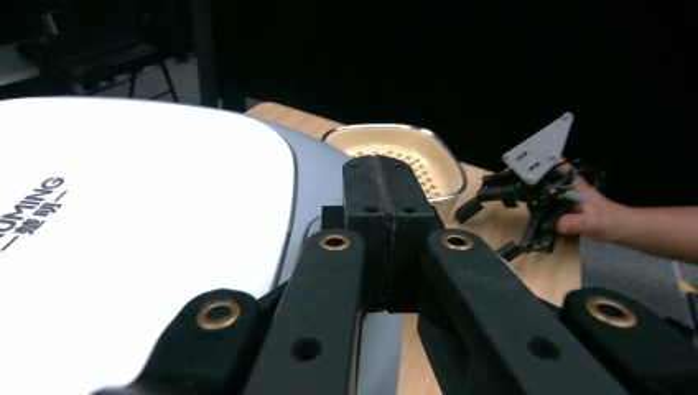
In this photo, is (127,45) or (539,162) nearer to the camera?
(539,162)

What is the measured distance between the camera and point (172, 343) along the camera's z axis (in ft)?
0.168

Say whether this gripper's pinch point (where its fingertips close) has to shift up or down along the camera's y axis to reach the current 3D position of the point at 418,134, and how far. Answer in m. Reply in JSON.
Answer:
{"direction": "up", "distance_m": 0.075}

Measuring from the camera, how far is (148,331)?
88 mm

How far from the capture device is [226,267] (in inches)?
4.05

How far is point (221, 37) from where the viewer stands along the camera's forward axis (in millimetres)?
1461

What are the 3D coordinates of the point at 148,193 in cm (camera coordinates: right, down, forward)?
(-6.8, -0.2, 12.0)

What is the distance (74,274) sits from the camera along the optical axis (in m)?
0.095

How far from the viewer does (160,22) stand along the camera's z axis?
219.4 centimetres

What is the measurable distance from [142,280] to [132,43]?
77.78 inches

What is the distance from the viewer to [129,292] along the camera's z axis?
9.4cm

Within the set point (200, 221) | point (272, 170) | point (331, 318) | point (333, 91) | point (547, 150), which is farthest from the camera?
point (333, 91)

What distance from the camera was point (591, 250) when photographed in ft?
4.321

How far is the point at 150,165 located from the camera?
131 millimetres

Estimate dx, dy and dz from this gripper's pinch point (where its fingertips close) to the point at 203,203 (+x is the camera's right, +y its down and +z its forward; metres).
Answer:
(-0.059, 0.000, 0.008)

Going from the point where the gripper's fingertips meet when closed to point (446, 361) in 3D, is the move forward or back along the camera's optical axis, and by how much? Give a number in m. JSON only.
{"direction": "back", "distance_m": 0.037}

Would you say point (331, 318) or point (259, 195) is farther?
point (259, 195)

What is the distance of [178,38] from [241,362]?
2.762 metres

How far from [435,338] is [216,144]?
0.112m

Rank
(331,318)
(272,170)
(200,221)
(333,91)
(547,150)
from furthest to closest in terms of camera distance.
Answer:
(333,91), (547,150), (272,170), (200,221), (331,318)

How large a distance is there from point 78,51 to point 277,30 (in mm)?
888

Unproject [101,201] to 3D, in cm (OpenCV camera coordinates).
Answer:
(-8.0, 0.1, 11.5)

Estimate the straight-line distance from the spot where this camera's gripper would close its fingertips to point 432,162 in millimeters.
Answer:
306

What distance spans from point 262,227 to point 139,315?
0.041 meters

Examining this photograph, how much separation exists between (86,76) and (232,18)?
0.681 metres

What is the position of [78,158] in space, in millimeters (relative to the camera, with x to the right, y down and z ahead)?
(-99, -14, 130)

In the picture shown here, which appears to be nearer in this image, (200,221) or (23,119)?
(200,221)
